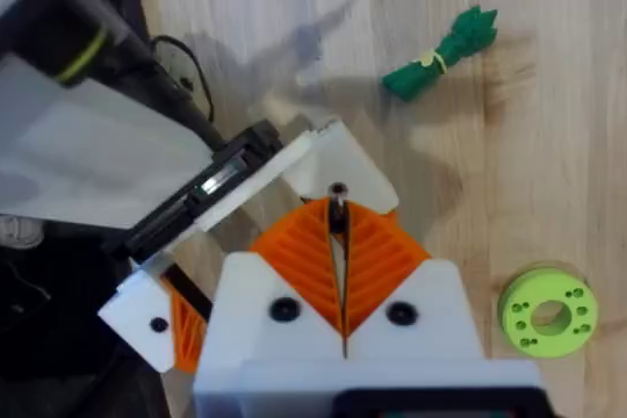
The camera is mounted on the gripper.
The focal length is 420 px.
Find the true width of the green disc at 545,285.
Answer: My estimate is 8.7 centimeters.
